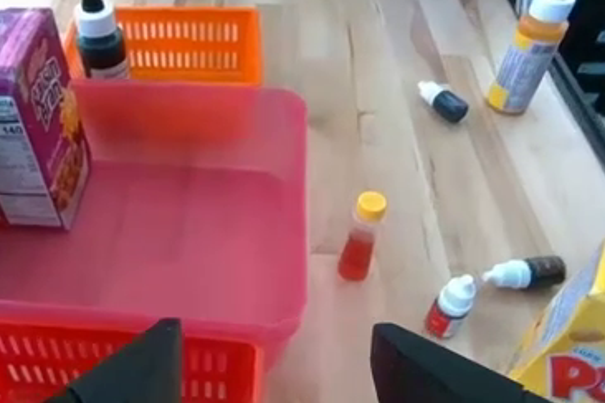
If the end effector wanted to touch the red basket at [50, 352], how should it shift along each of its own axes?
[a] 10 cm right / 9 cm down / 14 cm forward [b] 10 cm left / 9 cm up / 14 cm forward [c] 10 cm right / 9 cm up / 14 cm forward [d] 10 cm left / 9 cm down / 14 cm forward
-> d
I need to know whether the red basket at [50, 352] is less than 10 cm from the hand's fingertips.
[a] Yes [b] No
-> b
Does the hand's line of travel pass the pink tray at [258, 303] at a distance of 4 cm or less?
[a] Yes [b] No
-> b
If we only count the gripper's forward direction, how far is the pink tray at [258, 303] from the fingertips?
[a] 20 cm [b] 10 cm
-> a
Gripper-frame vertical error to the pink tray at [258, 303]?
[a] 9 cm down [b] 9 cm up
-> a
